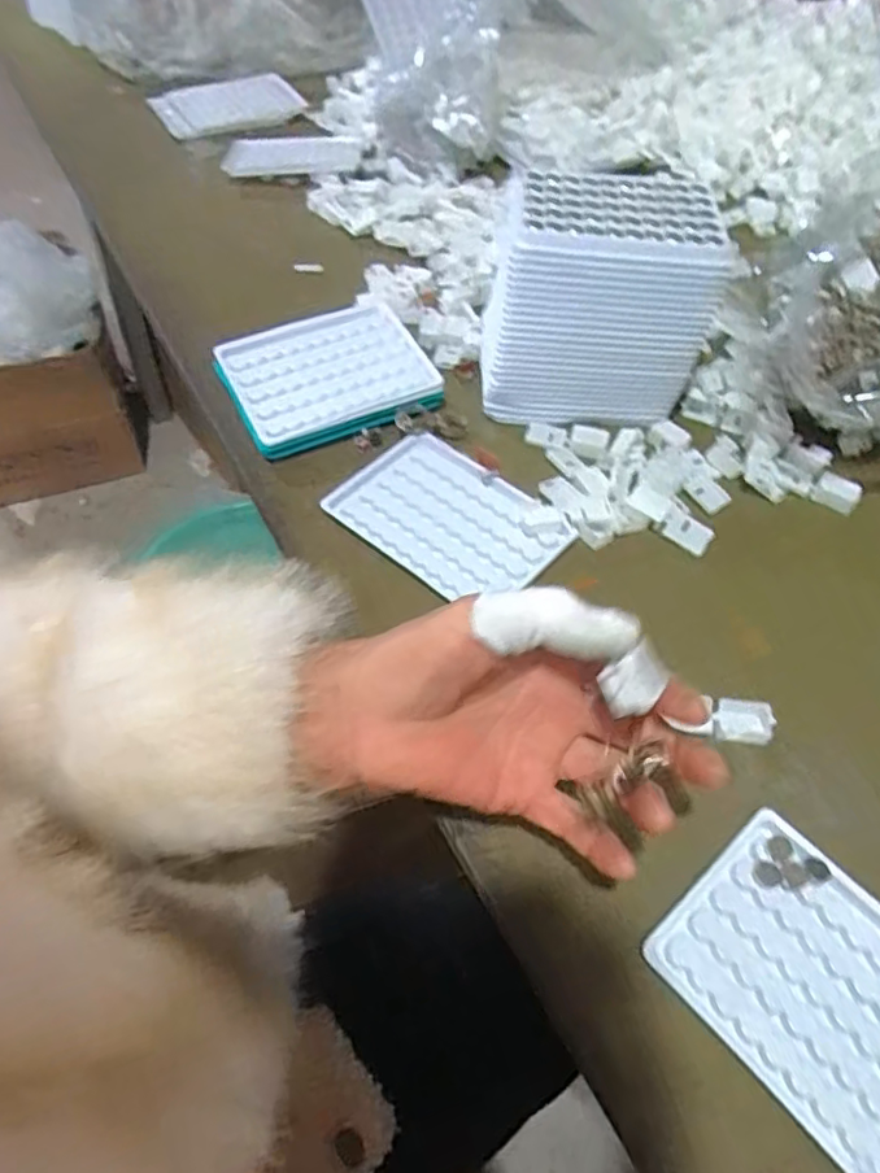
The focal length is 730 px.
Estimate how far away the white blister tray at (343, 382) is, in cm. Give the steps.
Endpoints: (236, 407), (419, 345)
Actual span ≈ 13.2 cm
Span in the image = √((419 - 236)² + (407 - 345)²) = 193 px
Distance = focal length × actual span / span in the image = 730 × 13.2 / 193 = 49.9 cm
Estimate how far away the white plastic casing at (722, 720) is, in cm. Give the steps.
Endpoints: (664, 719), (776, 728)
Actual span ≈ 5.7 cm
Span in the image = √((776 - 664)² + (728 - 719)²) = 112 px
Distance = focal length × actual span / span in the image = 730 × 5.7 / 112 = 37.2 cm
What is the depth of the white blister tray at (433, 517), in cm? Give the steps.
Endpoints: (370, 463), (535, 581)
Actual span ≈ 12.4 cm
Span in the image = √((535 - 370)² + (581 - 463)²) = 203 px
Distance = focal length × actual span / span in the image = 730 × 12.4 / 203 = 44.6 cm
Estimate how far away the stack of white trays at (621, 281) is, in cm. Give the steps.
Endpoints: (602, 174), (603, 425)
Actual span ≈ 16.5 cm
Span in the image = √((603 - 602)² + (425 - 174)²) = 251 px
Distance = focal length × actual span / span in the image = 730 × 16.5 / 251 = 48.0 cm
